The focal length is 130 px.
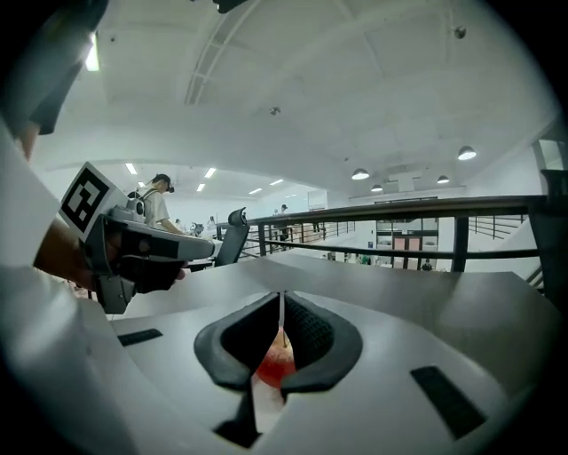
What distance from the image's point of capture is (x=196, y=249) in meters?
0.14

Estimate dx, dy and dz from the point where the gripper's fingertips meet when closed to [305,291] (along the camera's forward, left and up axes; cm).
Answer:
(28.3, -7.7, -15.2)

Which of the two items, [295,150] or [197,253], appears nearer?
[197,253]

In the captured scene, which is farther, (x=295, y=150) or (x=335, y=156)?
(x=335, y=156)

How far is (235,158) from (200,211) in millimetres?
4589

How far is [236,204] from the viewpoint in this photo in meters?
6.71

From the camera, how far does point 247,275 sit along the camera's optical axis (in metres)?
0.53

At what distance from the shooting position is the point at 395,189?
472.3cm

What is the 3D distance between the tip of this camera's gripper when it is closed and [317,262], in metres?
0.59

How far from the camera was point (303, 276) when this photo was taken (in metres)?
0.50

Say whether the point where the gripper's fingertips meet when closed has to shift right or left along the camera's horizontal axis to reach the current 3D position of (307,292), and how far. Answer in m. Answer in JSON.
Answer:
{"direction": "right", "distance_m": 0.080}

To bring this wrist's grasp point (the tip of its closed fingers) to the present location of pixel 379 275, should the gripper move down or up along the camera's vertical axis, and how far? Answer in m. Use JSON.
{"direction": "down", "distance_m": 0.132}

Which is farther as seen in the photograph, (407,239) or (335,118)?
(407,239)

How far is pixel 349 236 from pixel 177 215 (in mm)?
8483

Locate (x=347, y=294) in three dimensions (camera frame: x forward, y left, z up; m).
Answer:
(0.338, -0.183, -0.199)

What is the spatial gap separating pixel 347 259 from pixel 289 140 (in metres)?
6.89

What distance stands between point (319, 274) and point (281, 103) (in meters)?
3.42

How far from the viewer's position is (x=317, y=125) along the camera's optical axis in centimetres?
304.4

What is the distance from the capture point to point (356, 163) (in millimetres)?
4668

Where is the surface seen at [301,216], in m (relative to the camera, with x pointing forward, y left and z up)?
(0.911, -0.123, 0.060)

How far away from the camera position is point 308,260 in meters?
0.70

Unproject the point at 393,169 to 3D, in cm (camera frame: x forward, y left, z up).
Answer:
(429.8, -445.7, 225.8)

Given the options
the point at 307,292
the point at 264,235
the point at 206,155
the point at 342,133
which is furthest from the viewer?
the point at 342,133

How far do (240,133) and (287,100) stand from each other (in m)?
1.28

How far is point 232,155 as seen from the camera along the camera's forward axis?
257.4cm

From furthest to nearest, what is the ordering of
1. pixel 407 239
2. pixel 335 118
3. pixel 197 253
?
1. pixel 407 239
2. pixel 335 118
3. pixel 197 253

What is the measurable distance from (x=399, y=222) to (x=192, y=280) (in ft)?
26.91
